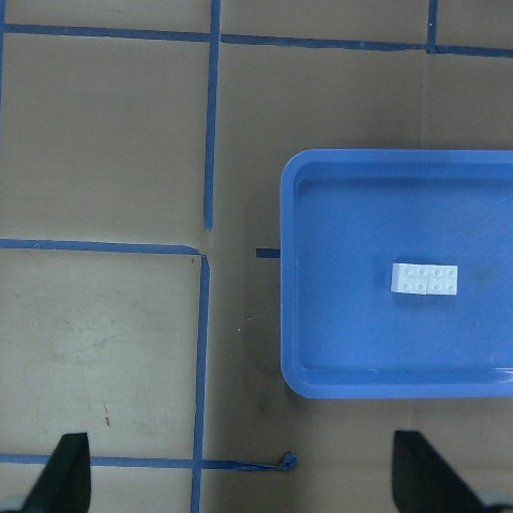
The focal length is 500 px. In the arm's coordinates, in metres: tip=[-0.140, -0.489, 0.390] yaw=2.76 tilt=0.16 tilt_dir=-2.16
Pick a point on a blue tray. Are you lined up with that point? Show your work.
Blue tray: pixel (363, 211)
Going straight down, the gripper lands at: (208, 326)
Error right in the image: about 0.178 m
Error up in the image: about 0.125 m
Image right, in the arm's axes = (cos(yaw), sin(yaw)) = (cos(2.76), sin(2.76)) = (-0.928, 0.372)
Image up, in the arm's axes = (-sin(yaw), cos(yaw)) = (-0.372, -0.928)
Move = error right * image right + error up * image up = 0.178 * (-0.928, 0.372) + 0.125 * (-0.372, -0.928) = (-0.212, -0.050) m
New position = tip + move = (-0.140, -0.489) + (-0.212, -0.050) = (-0.352, -0.539) m
Distance to move = sqrt((-0.212)^2 + (-0.050)^2) = 0.218 m
Lined up (within 0.02 m)? 0.218 >= 0.02, so no
